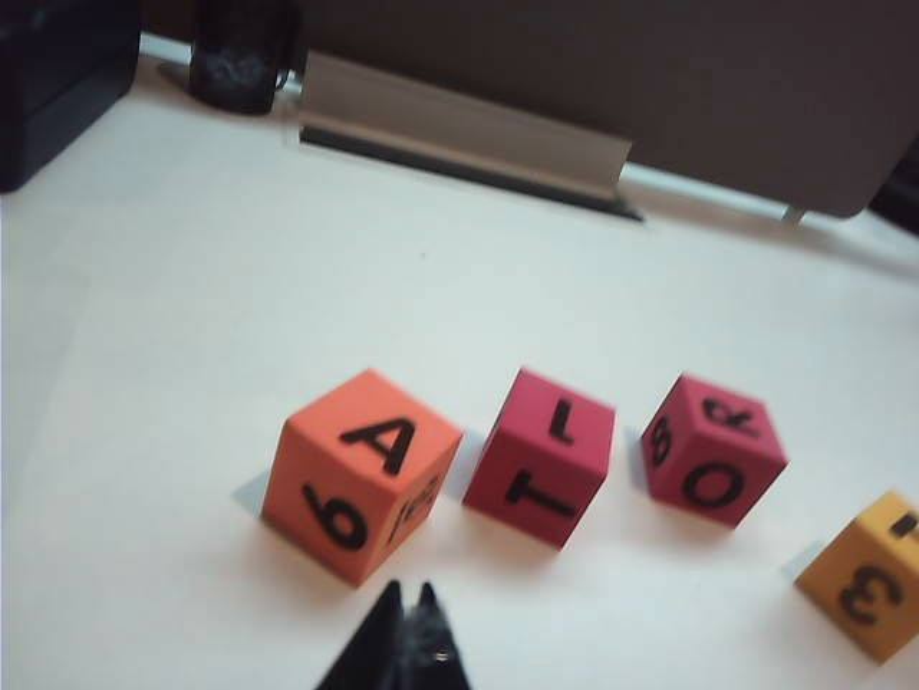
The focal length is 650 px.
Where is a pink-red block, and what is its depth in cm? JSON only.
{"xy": [710, 442], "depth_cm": 32.2}
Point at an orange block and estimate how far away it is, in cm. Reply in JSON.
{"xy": [863, 578], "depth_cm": 30.5}
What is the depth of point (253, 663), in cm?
21.7
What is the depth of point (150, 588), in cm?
22.6
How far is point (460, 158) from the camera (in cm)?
69.0
